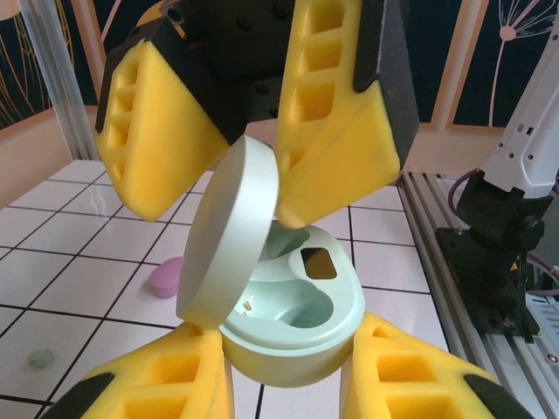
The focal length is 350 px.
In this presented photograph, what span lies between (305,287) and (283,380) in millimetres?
22

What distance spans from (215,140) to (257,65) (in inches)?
1.48

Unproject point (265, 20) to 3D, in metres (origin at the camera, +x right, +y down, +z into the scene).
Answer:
(-0.005, -0.072, 0.130)

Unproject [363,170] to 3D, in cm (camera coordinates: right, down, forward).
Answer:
(2.3, -1.1, 9.2)

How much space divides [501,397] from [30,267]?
570 mm

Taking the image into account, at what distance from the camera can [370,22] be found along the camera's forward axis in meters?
0.082

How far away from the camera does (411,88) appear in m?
0.110

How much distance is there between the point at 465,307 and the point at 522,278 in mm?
75

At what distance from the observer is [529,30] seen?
582 millimetres

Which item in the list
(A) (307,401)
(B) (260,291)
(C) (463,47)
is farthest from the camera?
(C) (463,47)

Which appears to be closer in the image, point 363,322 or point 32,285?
point 363,322

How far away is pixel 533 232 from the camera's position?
38.3 cm

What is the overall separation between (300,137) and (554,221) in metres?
0.704

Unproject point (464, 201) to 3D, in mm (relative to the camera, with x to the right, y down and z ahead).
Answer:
(230, -13, 424)

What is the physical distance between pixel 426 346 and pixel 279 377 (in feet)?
0.106

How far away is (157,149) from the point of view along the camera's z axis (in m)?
0.126

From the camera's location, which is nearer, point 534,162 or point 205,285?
point 205,285

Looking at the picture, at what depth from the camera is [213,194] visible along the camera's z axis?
84mm

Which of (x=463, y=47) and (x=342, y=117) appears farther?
(x=463, y=47)

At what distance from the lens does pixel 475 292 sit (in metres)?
0.445

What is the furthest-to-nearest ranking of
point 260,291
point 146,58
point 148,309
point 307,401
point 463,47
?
1. point 463,47
2. point 148,309
3. point 307,401
4. point 146,58
5. point 260,291

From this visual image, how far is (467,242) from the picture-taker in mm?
464

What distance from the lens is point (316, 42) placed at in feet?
0.292
